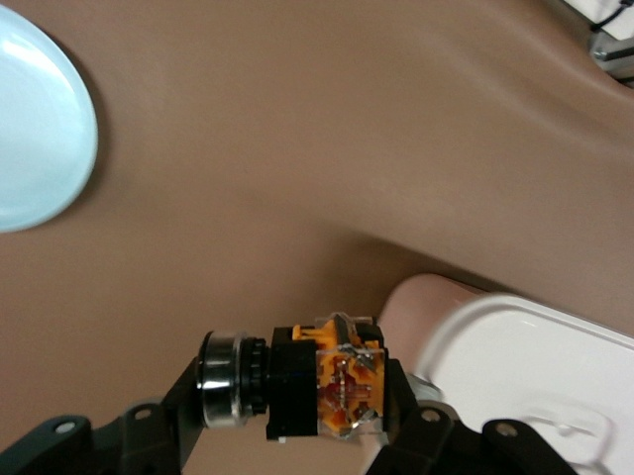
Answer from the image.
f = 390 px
nearer to lens (the spot at (506, 391) / the spot at (220, 154))	The spot at (506, 391).
nearer to lens (the spot at (256, 311) / the spot at (39, 76))	The spot at (39, 76).
nearer to lens (the spot at (194, 437) / the spot at (228, 162))	The spot at (194, 437).
viewer distance to the spot at (516, 250)	0.465 m.
Euclidean the spot at (220, 154)–the spot at (256, 311)	0.168 m.
the spot at (506, 391) distance from the spot at (194, 437)	0.281 m.
